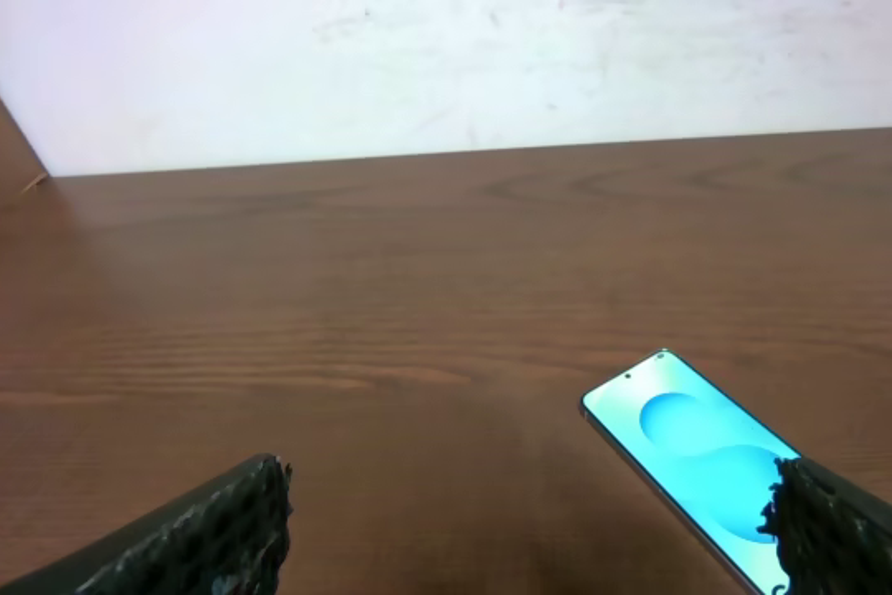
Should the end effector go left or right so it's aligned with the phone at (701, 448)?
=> right
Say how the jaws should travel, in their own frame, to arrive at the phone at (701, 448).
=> Right: 0.088m, down: 0.115m, forward: 0.139m.
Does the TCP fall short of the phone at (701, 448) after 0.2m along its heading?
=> No.
